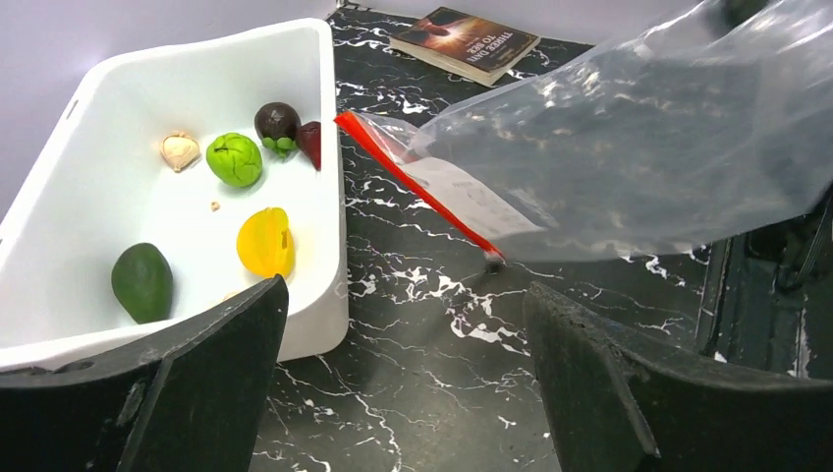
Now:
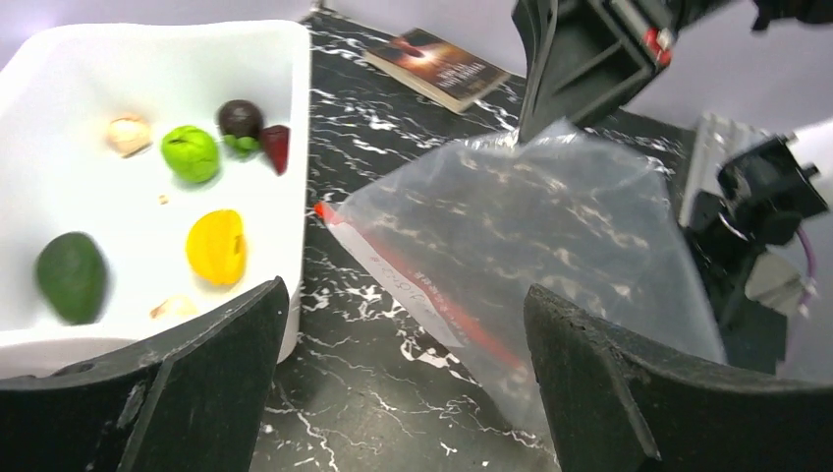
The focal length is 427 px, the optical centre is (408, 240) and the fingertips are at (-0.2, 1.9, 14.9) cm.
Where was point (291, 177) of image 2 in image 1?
[326, 169]
